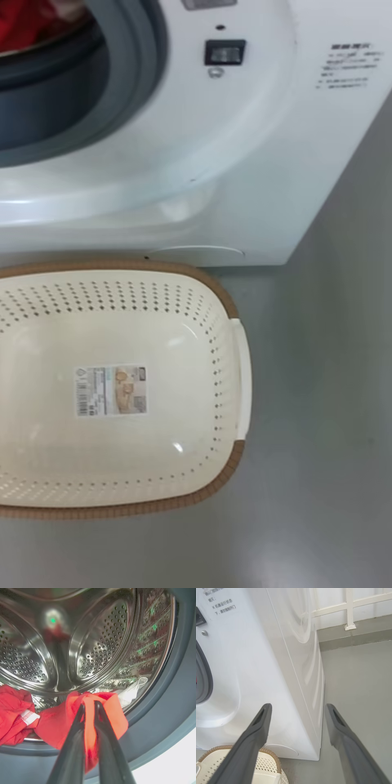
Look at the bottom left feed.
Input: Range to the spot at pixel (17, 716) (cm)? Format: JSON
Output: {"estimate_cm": 20.4}
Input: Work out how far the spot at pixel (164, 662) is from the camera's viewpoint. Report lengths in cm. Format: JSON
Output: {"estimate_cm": 18.4}
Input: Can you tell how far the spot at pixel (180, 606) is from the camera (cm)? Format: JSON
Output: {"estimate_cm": 14.0}
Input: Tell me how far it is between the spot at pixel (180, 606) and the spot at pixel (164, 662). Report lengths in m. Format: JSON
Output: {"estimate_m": 0.068}
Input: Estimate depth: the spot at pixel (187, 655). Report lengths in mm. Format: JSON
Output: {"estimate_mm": 146}
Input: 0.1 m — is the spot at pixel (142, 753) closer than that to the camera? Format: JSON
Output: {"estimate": false}
